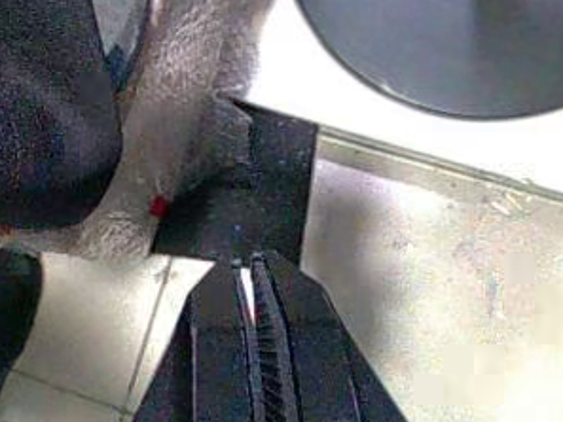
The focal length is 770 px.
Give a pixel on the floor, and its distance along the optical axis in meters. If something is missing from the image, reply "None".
(474,307), 0.694 m

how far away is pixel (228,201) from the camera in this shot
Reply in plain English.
The camera is separated from pixel (228,201) by 0.675 m.

